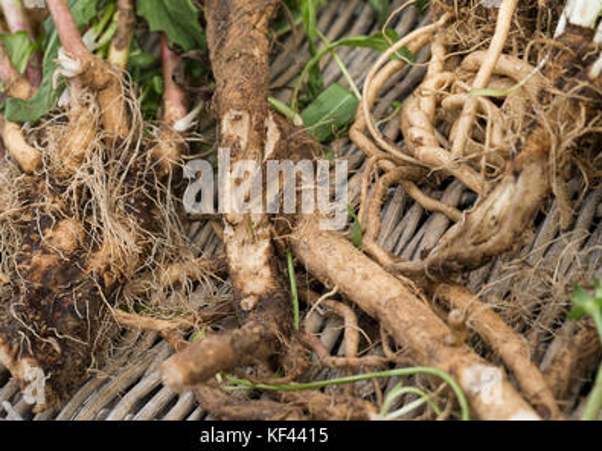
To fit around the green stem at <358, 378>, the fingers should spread 0.3 cm.
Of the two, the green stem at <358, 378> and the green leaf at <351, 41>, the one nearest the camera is the green stem.
